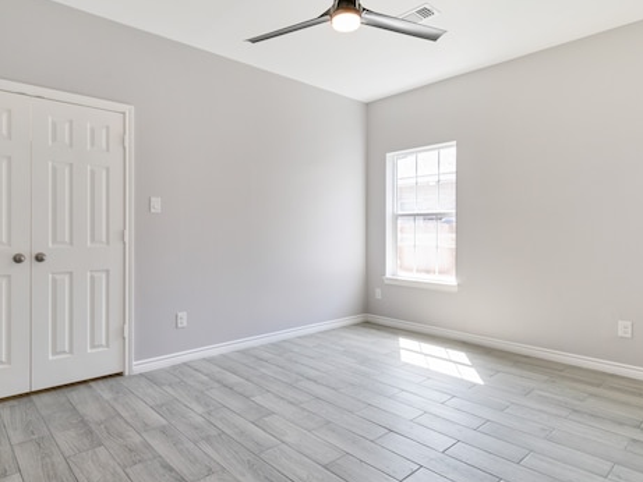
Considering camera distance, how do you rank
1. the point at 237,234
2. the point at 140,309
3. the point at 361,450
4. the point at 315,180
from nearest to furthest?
the point at 361,450 → the point at 140,309 → the point at 237,234 → the point at 315,180

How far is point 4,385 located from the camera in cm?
256

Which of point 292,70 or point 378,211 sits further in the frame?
point 378,211

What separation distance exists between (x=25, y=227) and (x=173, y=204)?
1.05m

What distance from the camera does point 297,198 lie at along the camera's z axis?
4279 mm

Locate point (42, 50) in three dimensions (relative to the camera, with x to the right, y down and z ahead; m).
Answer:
(-1.93, -1.31, 2.63)

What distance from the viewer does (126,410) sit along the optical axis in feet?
8.28

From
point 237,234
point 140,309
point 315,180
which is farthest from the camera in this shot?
point 315,180

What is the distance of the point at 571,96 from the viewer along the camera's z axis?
11.3 ft

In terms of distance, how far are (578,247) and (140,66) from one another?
3874 mm

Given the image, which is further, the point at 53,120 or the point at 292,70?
the point at 292,70

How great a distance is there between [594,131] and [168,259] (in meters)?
3.64

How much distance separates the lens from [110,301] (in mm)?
3007

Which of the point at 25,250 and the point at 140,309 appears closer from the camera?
the point at 25,250

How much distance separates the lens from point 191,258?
3.44 meters

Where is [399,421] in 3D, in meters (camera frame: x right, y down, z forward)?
(0.46, 1.07, 2.47)

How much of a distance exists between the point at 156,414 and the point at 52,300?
1.12 meters

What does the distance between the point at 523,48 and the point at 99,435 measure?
14.0 ft

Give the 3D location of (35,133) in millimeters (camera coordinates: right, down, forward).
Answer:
(-1954, -738, 2619)

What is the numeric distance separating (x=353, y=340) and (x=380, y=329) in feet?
1.90

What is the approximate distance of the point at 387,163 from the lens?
15.8 ft

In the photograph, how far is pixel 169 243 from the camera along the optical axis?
130 inches

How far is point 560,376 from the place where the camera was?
3.25 meters
